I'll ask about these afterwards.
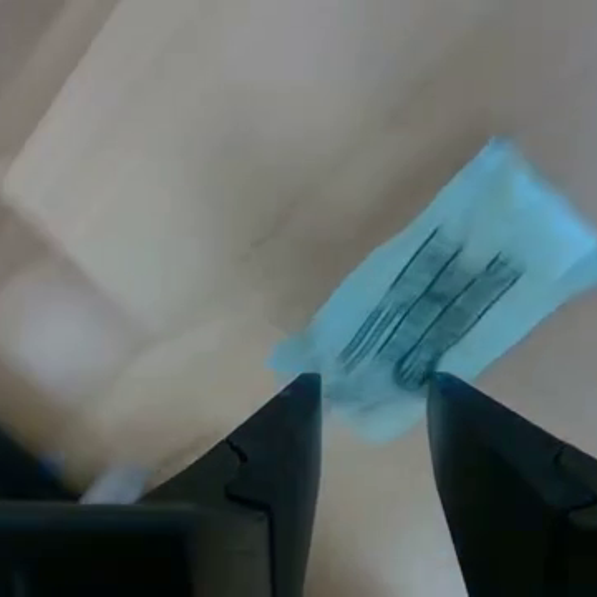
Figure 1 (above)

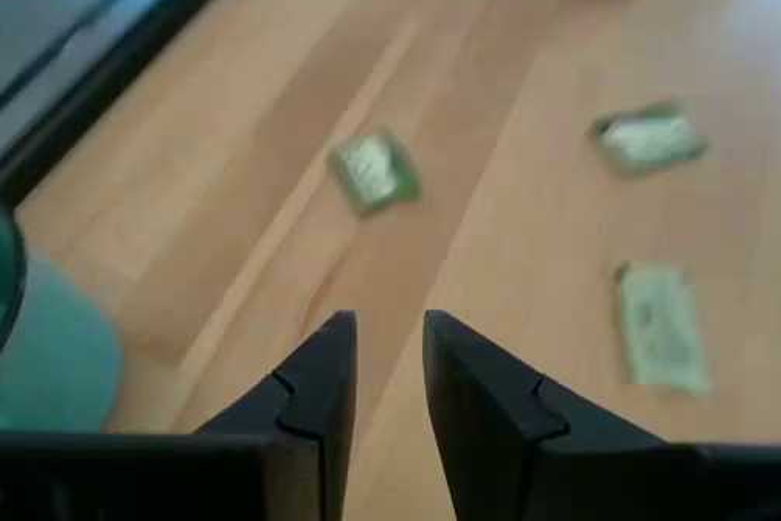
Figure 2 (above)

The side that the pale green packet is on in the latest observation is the right.
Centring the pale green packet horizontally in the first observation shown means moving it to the left.
